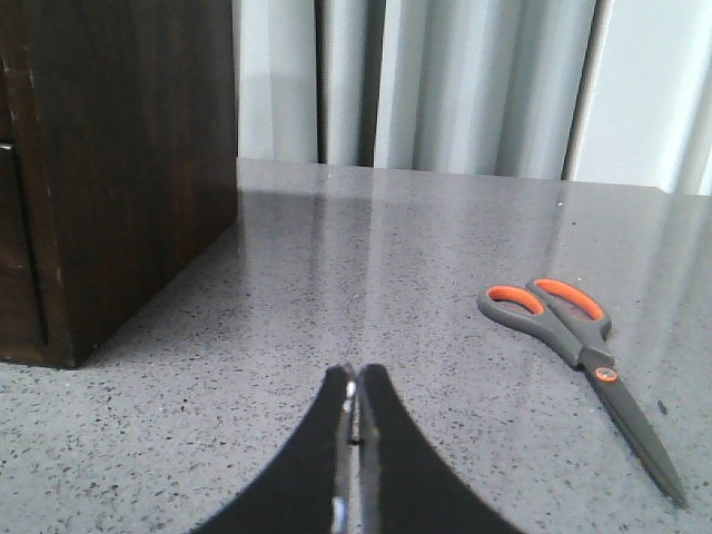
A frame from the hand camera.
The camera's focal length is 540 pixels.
The z-distance from the camera to the surface at column 265, row 257 is 430 millimetres.
From where the picture was taken, the surface at column 639, row 19 is about 651 millimetres away.
Taking depth into account, the surface at column 472, row 176 and the speckled grey stone desk at column 367, row 278 are 376 millimetres apart.
